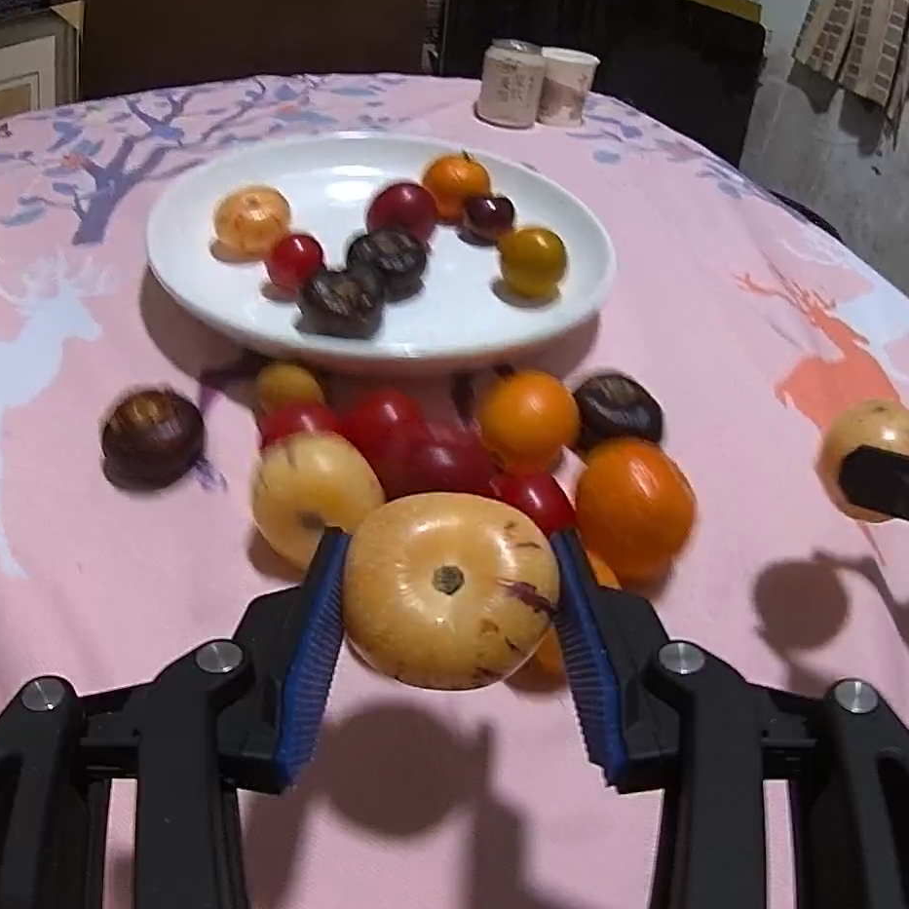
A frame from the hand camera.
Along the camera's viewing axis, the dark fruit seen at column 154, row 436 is 20.0 cm out.
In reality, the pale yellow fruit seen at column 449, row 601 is 3.7 cm wide.
